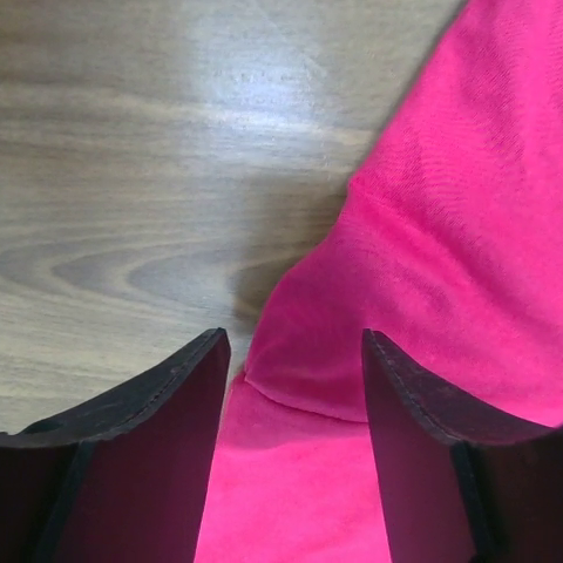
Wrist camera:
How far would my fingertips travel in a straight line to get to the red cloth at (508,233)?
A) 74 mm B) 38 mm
A
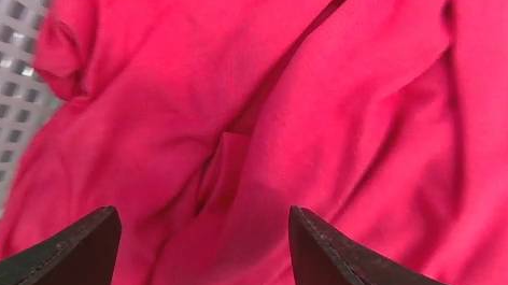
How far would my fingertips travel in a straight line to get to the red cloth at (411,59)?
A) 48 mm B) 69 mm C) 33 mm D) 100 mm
D
